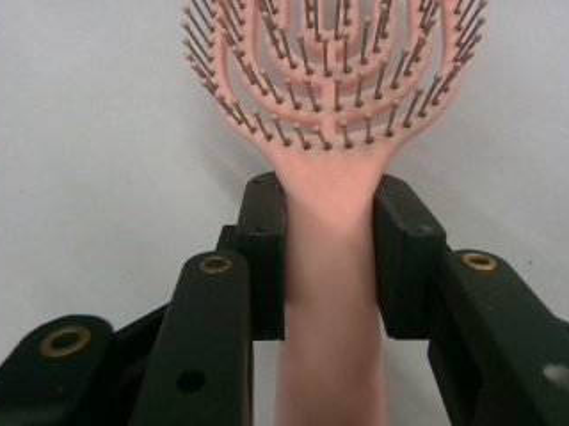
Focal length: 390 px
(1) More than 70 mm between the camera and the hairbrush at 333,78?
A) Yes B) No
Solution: A
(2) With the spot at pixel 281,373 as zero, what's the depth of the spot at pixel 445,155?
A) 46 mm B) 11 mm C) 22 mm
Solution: A
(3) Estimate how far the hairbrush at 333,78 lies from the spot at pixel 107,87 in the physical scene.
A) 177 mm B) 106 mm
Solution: B
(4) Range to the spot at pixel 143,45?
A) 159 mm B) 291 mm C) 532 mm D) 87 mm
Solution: A
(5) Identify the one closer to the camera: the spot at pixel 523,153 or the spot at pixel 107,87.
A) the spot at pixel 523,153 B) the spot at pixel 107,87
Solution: A
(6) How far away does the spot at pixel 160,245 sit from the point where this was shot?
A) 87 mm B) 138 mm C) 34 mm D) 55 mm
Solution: B
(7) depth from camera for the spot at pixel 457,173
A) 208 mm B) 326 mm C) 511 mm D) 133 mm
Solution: D
